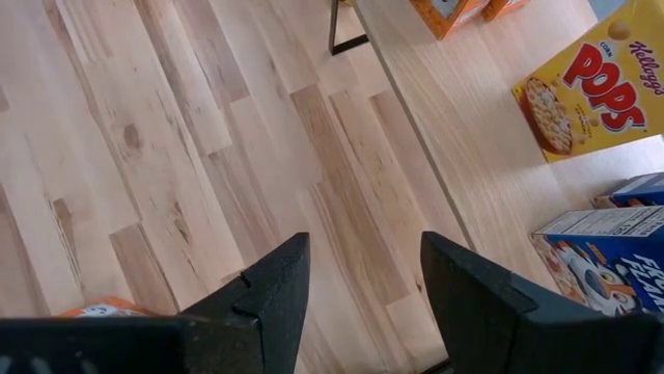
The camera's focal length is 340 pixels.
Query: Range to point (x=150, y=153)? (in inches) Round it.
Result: 16 inches, roughly.
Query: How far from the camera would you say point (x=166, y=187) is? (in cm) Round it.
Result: Approximately 40 centimetres.
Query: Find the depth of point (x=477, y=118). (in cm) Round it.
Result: The depth is 28 centimetres.
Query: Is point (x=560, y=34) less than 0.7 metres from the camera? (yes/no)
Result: yes
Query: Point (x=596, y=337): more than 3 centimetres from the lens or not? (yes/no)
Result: yes
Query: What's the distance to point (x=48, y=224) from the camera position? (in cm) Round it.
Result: 39 centimetres from the camera.
